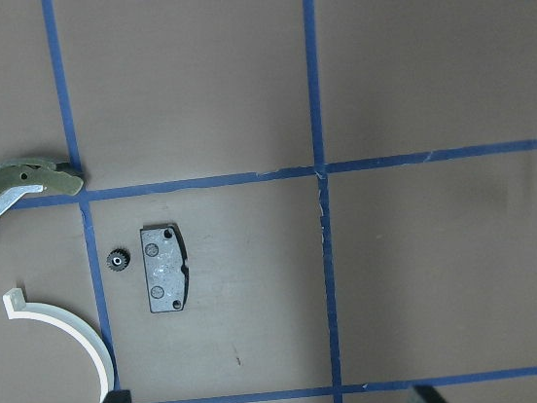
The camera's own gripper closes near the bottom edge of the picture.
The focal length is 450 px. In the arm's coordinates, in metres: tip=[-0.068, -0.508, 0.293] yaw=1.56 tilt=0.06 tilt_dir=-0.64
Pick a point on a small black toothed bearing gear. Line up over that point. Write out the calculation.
Small black toothed bearing gear: pixel (119, 258)
Where the gripper would land: (255, 244)
Error right in the picture ≈ -0.138 m
Error up in the picture ≈ -0.010 m
Picture right, in the arm's axes = (cos(yaw), sin(yaw)) = (cos(1.56), sin(1.56)) = (0.011, 1.000)
Picture up, in the arm's axes = (-sin(yaw), cos(yaw)) = (-1.000, 0.011)
Move = error right × picture right + error up × picture up = -0.138 × (0.011, 1.000) + (-0.010) × (-1.000, 0.011) = (0.008, -0.138) m
Target = tip + move = (-0.068, -0.508) + (0.008, -0.138) = (-0.060, -0.646) m
Distance to move = √(0.008² + (-0.138)²) = 0.138 m
Lined up before the move (within 0.02 m)? 0.138 ≥ 0.02, so no
